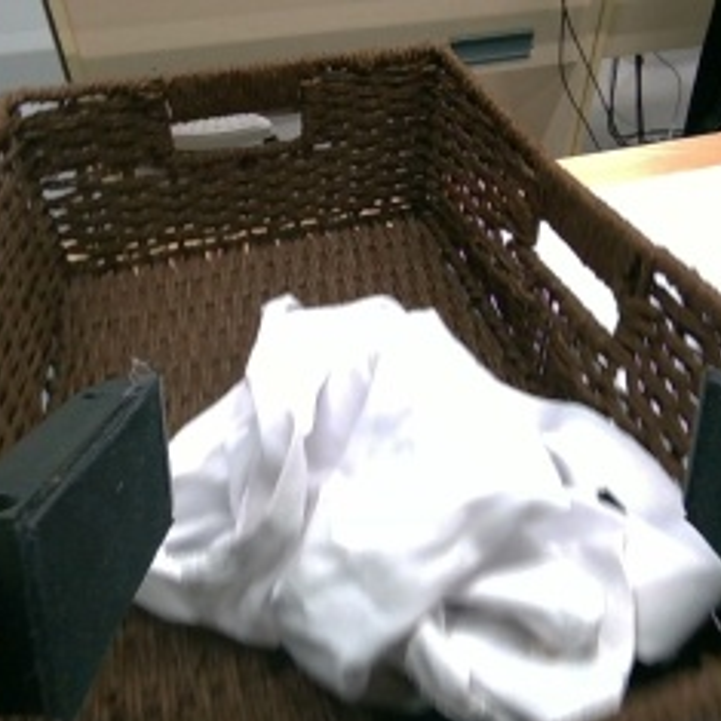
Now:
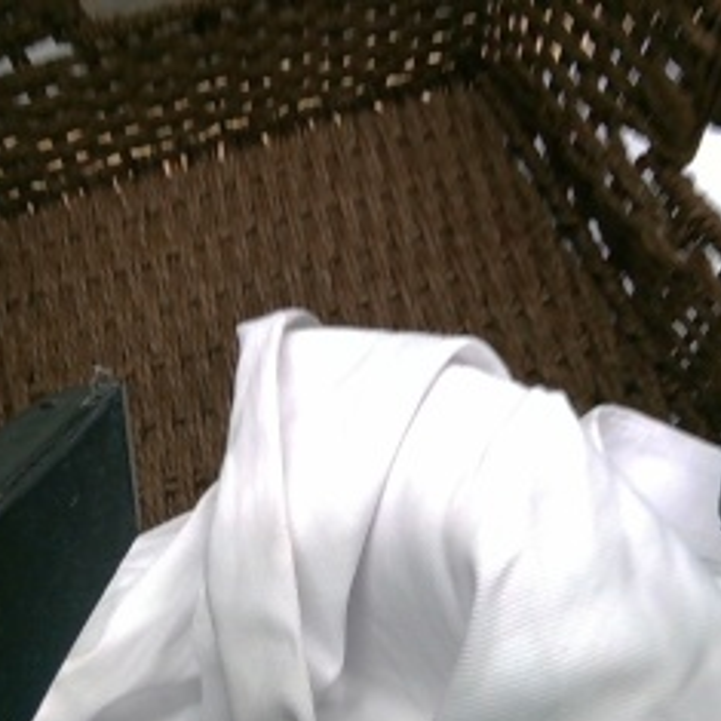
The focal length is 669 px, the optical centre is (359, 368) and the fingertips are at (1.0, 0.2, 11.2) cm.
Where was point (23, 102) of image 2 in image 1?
[123, 200]
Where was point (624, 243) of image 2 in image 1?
[504, 299]
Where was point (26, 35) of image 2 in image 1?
[136, 159]
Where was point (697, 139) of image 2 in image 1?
[536, 228]
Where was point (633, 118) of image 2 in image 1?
[504, 221]
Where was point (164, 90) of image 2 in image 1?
[214, 203]
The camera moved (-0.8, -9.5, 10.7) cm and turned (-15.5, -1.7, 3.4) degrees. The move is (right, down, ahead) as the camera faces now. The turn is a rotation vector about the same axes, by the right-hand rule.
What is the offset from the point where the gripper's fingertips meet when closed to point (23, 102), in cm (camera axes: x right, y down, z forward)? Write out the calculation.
Match in image 1: (123, 200)
Lens distortion: small
With the camera's turn undone = (123, 200) rotated by (15.5, 1.7, -3.4) degrees = (104, 7)
Parallax in y = 7 - 102 = -95 px
Pixels from centre = 7 - 368 = -361 px
Depth = (focal length × move down - pixels from centre × move ahead) / parallax = (669 × (-9.5) - (-361) × 10.7) / (-95) = (-6355.5 - (-3862.7)) / (-95) = -2492.8 / (-95) = 26.2 cm
Right of the camera ≈ -13.3 cm
Down from the camera ≈ -10.6 cm
Offset = (right, down, depth) - fingertips = (-13.3, -10.6, 26.2) - (1.0, 0.2, 11.2) = (-14.3, -10.8, 15.0) cm
Would closing now pinch that exact spot? no
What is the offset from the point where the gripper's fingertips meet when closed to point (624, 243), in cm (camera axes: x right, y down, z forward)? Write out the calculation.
Match in image 1: (504, 299)
Lens distortion: small
With the camera's turn undone = (504, 299) rotated by (15.5, 1.7, -3.4) degrees = (526, 95)
Parallax in y = 95 - 243 = -148 px
Pixels from centre = 95 - 368 = -273 px
Depth = (focal length × move down - pixels from centre × move ahead) / parallax = (669 × (-9.5) - (-273) × 10.7) / (-148) = (-6355.5 - (-2921.1)) / (-148) = -3434.4 / (-148) = 23.2 cm
Right of the camera = (x - centre x) × depth / focal length = (624 - 359) × 23.2 / 669 = 9.2 cm
Down from the camera = (y - centre y) × depth / focal length = (243 - 368) × 23.2 / 669 = -4.3 cm
Offset = (right, down, depth) - fingertips = (9.2, -4.3, 23.2) - (1.0, 0.2, 11.2) = (8.2, -4.5, 12.0) cm
Would closing now pinch that exact spot? no
